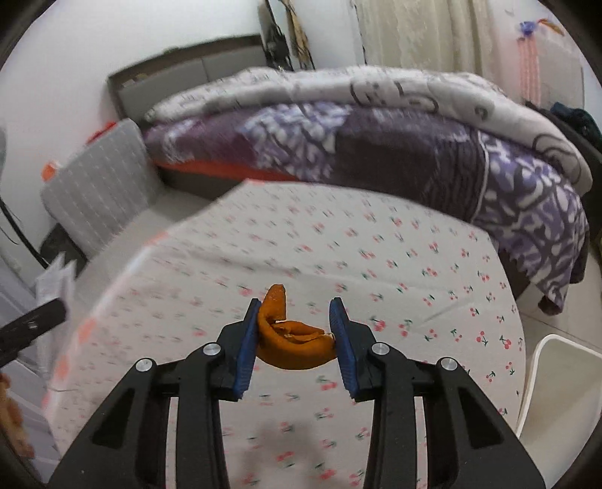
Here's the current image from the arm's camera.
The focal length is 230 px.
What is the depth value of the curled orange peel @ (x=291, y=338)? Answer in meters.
0.101
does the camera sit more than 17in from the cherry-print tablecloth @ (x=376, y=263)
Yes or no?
no
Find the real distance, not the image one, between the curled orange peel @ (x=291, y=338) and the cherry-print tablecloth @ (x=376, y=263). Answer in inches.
7.2
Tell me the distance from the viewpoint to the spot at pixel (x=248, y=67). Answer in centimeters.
159.5
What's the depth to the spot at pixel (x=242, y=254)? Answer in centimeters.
30.6
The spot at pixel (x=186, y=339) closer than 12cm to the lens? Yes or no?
no
